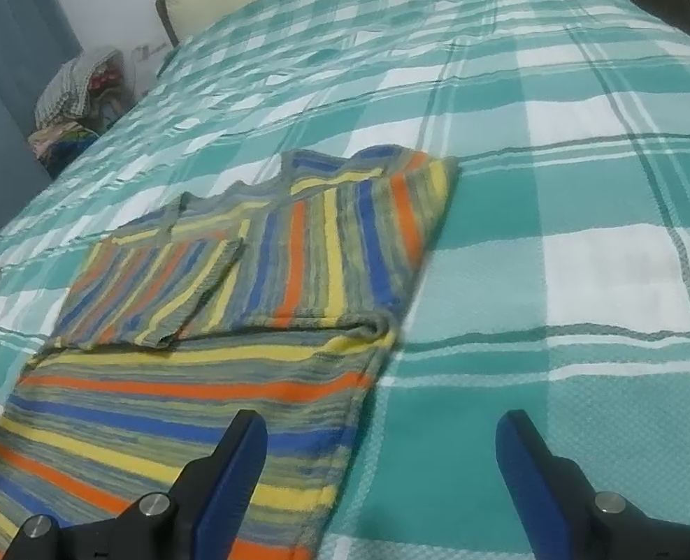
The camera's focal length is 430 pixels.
Out of pixel (x=419, y=271) and pixel (x=265, y=198), which is closer in? pixel (x=419, y=271)
Give me the range from the camera to pixel (x=514, y=264). 0.216 m
distance from pixel (x=419, y=271) to pixel (x=621, y=436)? 0.141 m
Of the two, pixel (x=300, y=343) and pixel (x=621, y=436), which is closest to the camera? pixel (x=621, y=436)
Say the depth of pixel (x=52, y=447). 0.245 m
Camera-to-pixel (x=78, y=306) range? 0.390 m
